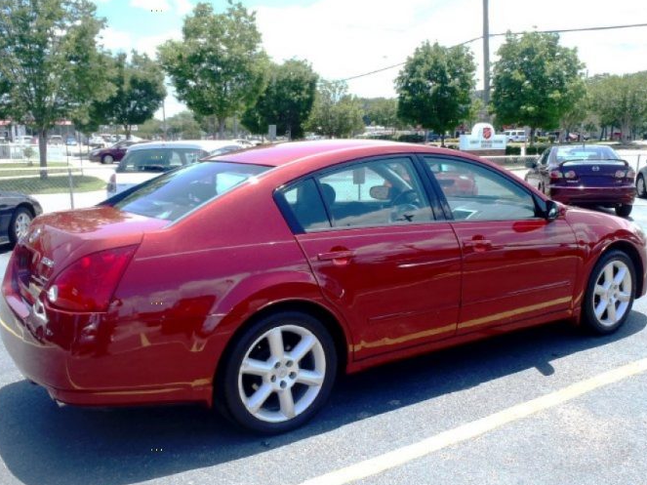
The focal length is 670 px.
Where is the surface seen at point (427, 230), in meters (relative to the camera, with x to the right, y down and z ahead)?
(0.65, -0.07, 4.12)

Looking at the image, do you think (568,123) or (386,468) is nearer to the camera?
(386,468)

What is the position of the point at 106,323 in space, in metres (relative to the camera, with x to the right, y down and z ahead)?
(-1.01, 0.38, 3.16)

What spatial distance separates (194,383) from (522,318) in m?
2.38

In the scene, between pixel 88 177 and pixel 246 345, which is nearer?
pixel 246 345

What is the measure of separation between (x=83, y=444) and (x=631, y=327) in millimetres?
4305

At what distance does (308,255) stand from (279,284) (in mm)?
259

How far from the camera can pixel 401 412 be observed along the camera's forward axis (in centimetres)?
397

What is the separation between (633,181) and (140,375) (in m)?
11.8

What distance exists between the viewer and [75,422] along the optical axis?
3894 millimetres

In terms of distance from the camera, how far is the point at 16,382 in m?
4.50

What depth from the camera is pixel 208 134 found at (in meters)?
57.6

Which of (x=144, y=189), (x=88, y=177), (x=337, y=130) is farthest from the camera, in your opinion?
(x=337, y=130)

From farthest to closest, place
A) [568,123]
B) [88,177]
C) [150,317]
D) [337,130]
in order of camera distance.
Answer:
[568,123] > [337,130] > [88,177] > [150,317]

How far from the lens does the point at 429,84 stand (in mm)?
34785

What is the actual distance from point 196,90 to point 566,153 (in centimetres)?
1897

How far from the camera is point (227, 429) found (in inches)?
149

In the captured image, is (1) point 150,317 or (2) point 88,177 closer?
(1) point 150,317

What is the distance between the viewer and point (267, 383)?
360cm

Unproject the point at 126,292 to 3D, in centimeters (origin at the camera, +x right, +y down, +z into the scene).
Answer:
(-93, 24, 319)

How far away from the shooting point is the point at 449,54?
3503 cm

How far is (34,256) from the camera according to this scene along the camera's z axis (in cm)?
367

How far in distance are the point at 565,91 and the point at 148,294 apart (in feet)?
107
